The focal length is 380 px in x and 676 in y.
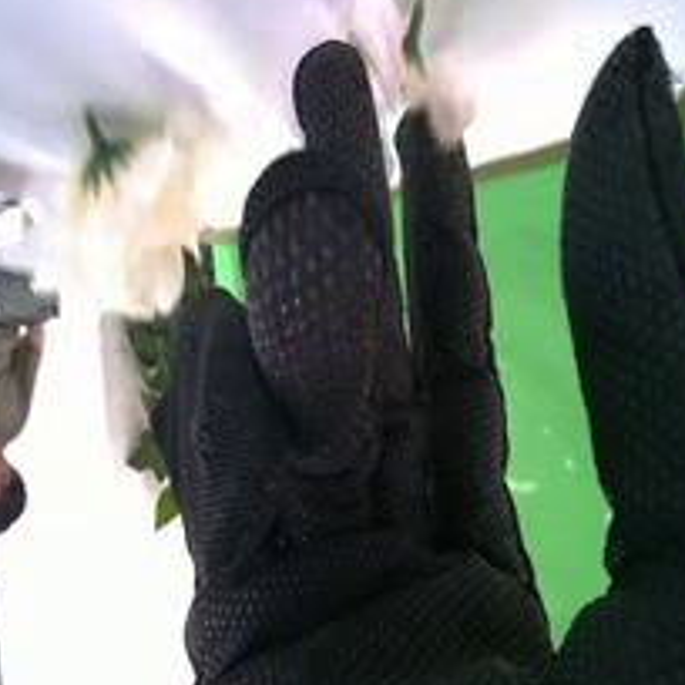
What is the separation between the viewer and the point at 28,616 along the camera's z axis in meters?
2.559

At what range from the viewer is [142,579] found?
2666 millimetres

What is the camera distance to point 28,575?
253.1 centimetres

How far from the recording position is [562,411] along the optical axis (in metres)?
1.073

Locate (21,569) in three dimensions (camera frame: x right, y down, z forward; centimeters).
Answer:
(-207.7, 82.9, 253.0)

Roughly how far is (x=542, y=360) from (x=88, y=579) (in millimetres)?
2824

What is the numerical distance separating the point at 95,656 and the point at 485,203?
2.915 metres

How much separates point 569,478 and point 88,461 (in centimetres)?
274.2

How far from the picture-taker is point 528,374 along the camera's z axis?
3.560ft

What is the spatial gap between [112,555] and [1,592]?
70.8 cm

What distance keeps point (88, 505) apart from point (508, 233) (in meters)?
2.703

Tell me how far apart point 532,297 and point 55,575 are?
9.733 feet

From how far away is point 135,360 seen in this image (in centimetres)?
269.0

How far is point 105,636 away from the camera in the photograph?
2588 mm

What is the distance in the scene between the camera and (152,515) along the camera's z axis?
270.5 cm

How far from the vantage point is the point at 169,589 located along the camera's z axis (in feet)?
8.995

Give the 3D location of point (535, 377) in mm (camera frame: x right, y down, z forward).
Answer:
(566, 58, 1082)

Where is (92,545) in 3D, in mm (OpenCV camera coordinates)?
(-1644, 754, 2545)
